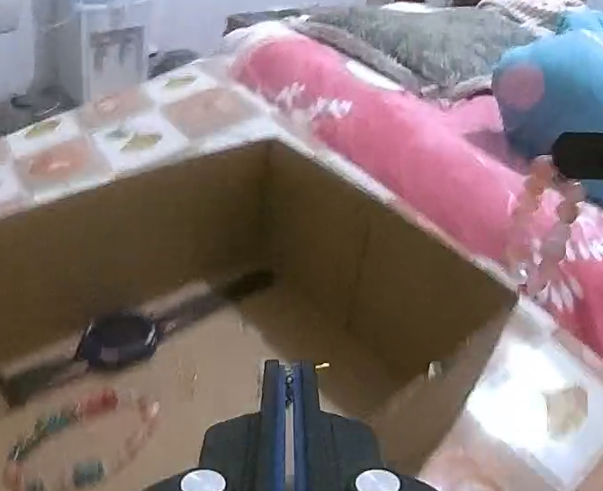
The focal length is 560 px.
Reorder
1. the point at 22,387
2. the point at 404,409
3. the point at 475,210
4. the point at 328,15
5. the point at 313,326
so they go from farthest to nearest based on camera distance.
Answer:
the point at 328,15 > the point at 475,210 > the point at 313,326 > the point at 22,387 > the point at 404,409

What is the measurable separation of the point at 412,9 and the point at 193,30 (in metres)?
1.34

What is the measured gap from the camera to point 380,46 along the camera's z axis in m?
0.76

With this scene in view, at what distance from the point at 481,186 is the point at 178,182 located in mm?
326

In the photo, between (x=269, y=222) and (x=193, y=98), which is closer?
(x=269, y=222)

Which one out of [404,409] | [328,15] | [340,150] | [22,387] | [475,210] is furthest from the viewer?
[328,15]

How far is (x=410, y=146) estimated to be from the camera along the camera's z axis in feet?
1.97

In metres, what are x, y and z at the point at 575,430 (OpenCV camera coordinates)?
(0.193, 0.130, 0.340)

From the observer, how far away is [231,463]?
88 mm

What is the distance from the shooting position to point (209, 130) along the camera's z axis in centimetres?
60.6

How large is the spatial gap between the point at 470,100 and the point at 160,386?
61.4 cm

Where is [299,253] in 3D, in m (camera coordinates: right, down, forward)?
(-0.002, 0.006, 0.419)

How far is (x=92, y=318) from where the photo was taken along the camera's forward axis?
14.42 inches

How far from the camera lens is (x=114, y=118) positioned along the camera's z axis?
0.63m

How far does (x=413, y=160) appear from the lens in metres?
0.59

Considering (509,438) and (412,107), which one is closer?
(509,438)

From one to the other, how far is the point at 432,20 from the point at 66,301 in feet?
2.50

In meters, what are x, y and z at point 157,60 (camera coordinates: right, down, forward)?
(-0.540, -0.697, 1.957)

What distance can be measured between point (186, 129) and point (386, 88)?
27.1 cm

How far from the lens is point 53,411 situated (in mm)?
308

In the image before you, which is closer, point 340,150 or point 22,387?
point 22,387

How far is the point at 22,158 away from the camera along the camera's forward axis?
0.56 meters

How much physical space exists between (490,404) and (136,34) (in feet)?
5.57
